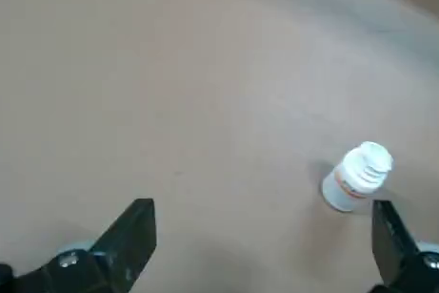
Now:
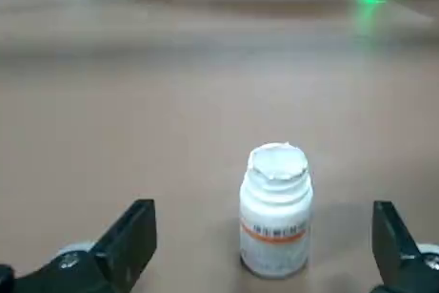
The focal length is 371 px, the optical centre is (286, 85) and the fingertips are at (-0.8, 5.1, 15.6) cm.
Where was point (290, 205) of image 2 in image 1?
[368, 183]
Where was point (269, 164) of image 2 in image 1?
[370, 156]
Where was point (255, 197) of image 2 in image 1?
[354, 168]
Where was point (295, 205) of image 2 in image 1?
[370, 184]
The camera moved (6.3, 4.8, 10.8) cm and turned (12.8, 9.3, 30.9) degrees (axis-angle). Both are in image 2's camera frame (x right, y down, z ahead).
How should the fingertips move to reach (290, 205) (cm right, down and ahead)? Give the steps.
In image 1: (368, 183)
Lens distortion: small
With the camera's turn undone = (368, 183) rotated by (-12.8, -9.3, -30.9) degrees = (375, 225)
Parallax in x = 375 - 290 = 85 px
Pixels from centre = 375 - 286 = 89 px
Depth = (focal length * move right - pixels from centre * move ahead) / parallax = (371 * 6.3 - 89 * 10.8) / 85 = (2337.3 - 961.2) / 85 = 1376.1 / 85 = 16.2 cm
Right of the camera = (x - centre x) * depth / focal length = (290 - 286) * 16.2 / 371 = 0.2 cm
Down from the camera = (y - centre y) * depth / focal length = (205 - 85) * 16.2 / 371 = 5.2 cm
From the fingertips = (right, down, depth) - fingertips = (0.2, 5.2, 16.2) - (-0.8, 5.1, 15.6) = (1.0, 0.1, 0.6) cm
Is that point where the fingertips would close? maybe
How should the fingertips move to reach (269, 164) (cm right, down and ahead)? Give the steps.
In image 1: (370, 156)
Lens distortion: small
With the camera's turn undone = (370, 156) rotated by (-12.8, -9.3, -30.9) degrees = (361, 199)
Parallax in x = 361 - 269 = 92 px
Pixels from centre = 361 - 286 = 75 px
Depth = (focal length * move right - pixels from centre * move ahead) / parallax = (371 * 6.3 - 75 * 10.8) / 92 = (2337.3 - 810) / 92 = 1527.3 / 92 = 16.6 cm
Right of the camera = (x - centre x) * depth / focal length = (269 - 286) * 16.6 / 371 = -0.8 cm
Down from the camera = (y - centre y) * depth / focal length = (164 - 85) * 16.6 / 371 = 3.5 cm
From the fingertips = (right, down, depth) - fingertips = (-0.8, 3.5, 16.6) - (-0.8, 5.1, 15.6) = (0.0, -1.6, 1.0) cm
Is that point where the fingertips would close? maybe
